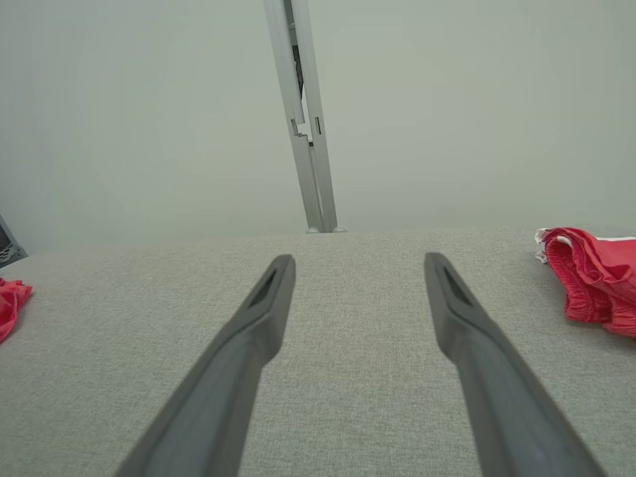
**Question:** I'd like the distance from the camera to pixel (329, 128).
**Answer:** 70.4 cm.

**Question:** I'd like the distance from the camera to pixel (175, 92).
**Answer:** 73.9 cm.

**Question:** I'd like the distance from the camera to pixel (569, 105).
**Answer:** 58.3 cm.

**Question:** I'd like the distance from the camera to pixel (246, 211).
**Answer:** 84.7 cm.

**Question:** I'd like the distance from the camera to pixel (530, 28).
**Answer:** 54.1 cm.

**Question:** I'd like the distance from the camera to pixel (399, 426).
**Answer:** 21.1 cm.

